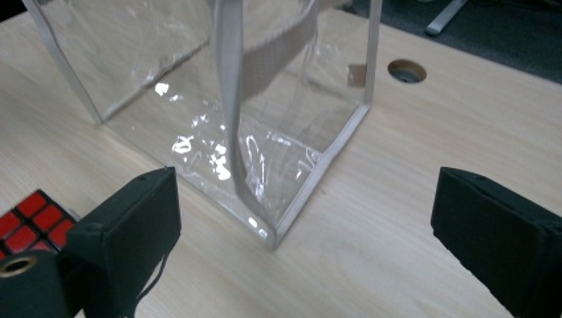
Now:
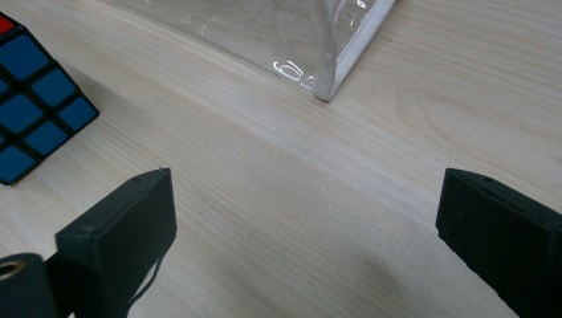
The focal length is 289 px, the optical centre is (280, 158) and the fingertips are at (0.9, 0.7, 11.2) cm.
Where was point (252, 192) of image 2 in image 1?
out of view
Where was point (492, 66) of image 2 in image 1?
[389, 220]
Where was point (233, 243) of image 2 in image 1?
out of view
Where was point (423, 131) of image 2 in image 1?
[334, 276]
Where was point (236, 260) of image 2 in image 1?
out of view
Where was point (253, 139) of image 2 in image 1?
[223, 279]
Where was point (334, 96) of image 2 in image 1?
[279, 244]
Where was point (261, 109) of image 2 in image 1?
[230, 254]
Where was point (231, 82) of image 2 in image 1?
[211, 229]
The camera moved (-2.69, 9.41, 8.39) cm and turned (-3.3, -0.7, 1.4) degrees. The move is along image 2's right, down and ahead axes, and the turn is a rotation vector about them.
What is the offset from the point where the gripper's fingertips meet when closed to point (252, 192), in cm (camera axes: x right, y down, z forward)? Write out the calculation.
Match in image 1: out of view, so can't triangulate
Depth by eye ≈ 13.6 cm
Right of the camera = (x − centre x) × depth ÷ focal length = (252 − 280) × 13.6 ÷ 289 = -1.3 cm
Down from the camera = (y − centre y) × depth ÷ focal length = (192 − 158) × 13.6 ÷ 289 = 1.6 cm
Offset = (right, down, depth) − fingertips = (-1.3, 1.6, 13.6) − (0.9, 0.7, 11.2) = (-2.2, 0.9, 2.4) cm
Between the fingers? no
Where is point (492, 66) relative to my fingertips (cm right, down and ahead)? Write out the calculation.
Match in image 1: (389, 220)
Lens distortion: small
With the camera's turn undone = (389, 220) rotated by (3.3, 0.7, -1.4) degrees = (393, 200)
Shift in y = 200 − 66 = 134 px
Pixels from centre = 200 − 158 = 42 px
Depth = (focal length × move down − pixels from centre × move ahead) ÷ shift = (289 × 9.41 − 42 × 8.39) ÷ 134 = (2719.49 − 352.38) ÷ 134 = 2367.11 ÷ 134 = 17.7 cm
Right of the camera = (x − centre x) × depth ÷ focal length = (492 − 280) × 17.7 ÷ 289 = 13.0 cm
Down from the camera = (y − centre y) × depth ÷ focal length = (66 − 158) × 17.7 ÷ 289 = -5.6 cm
Offset = (right, down, depth) − fingertips = (13.0, -5.6, 17.7) − (0.9, 0.7, 11.2) = (12.1, -6.3, 6.5) cm
Between the fingers? no
